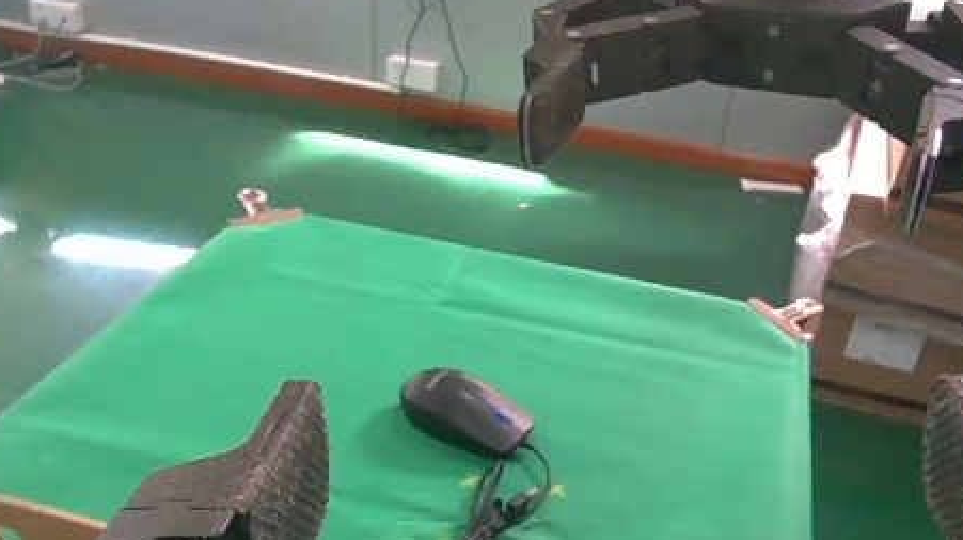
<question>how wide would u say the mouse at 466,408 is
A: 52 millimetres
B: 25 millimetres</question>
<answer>A: 52 millimetres</answer>
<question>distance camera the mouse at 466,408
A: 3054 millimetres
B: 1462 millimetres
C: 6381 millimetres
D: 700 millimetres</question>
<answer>D: 700 millimetres</answer>
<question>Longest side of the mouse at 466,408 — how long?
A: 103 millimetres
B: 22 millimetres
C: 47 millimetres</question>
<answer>A: 103 millimetres</answer>
